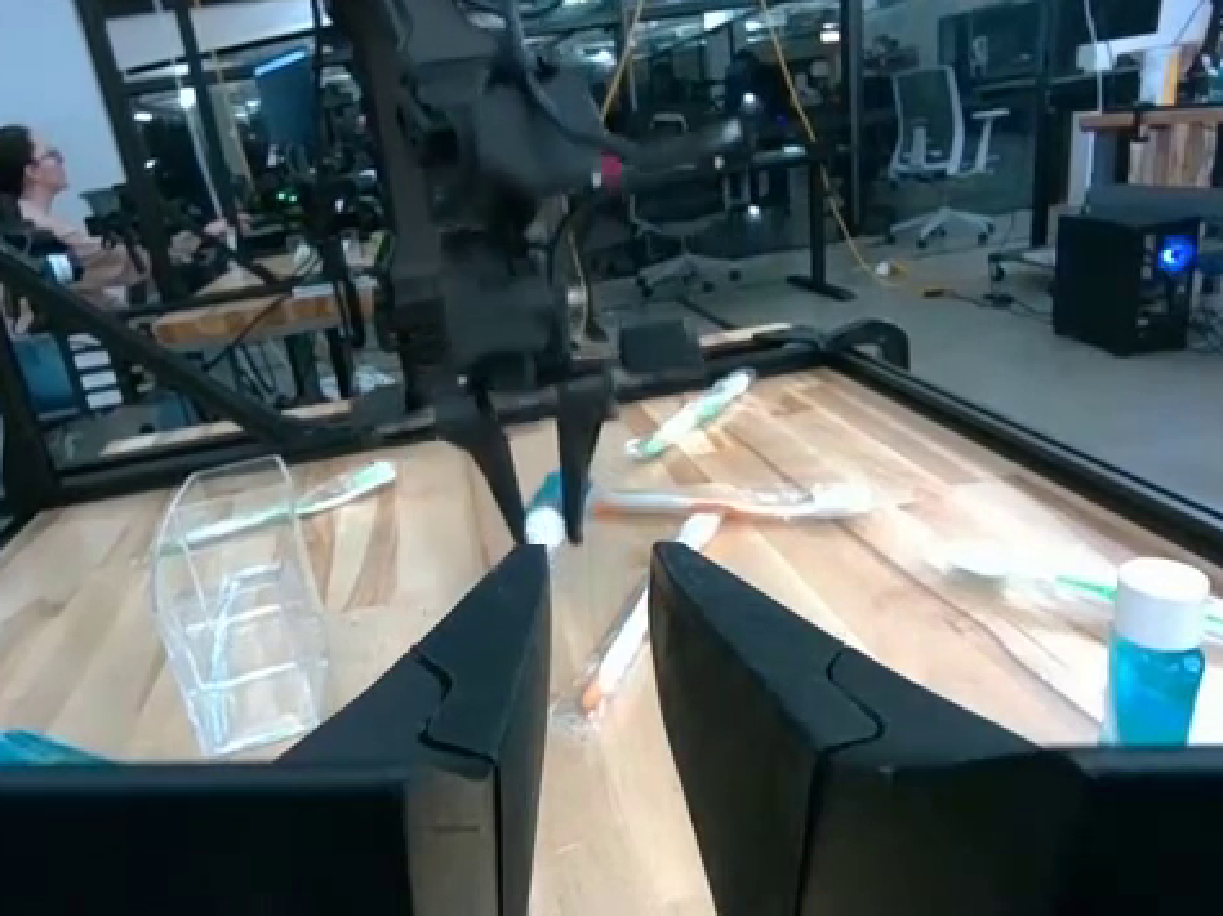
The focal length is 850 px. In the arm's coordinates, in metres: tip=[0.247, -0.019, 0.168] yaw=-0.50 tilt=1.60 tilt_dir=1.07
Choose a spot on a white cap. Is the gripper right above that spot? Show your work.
White cap: at (1162, 605)
Where the gripper would land: below the picture
Error right in the picture ≈ 0.157 m
Error up in the picture ≈ 0.119 m
Picture right, in the arm's axes = (cos(yaw), sin(yaw)) = (cos(-0.50), sin(-0.50)) = (0.878, -0.479)
Picture up, in the arm's axes = (-sin(yaw), cos(yaw)) = (0.479, 0.878)
Move = error right × picture right + error up × picture up = 0.157 × (0.878, -0.479) + 0.119 × (0.479, 0.878) = (0.195, 0.029) m
Target = tip + move = (0.247, -0.019) + (0.195, 0.029) = (0.442, 0.010) m
Distance to move = √(0.195² + 0.029²) = 0.197 m
Lined up (within 0.02 m)? 0.197 ≥ 0.02, so no
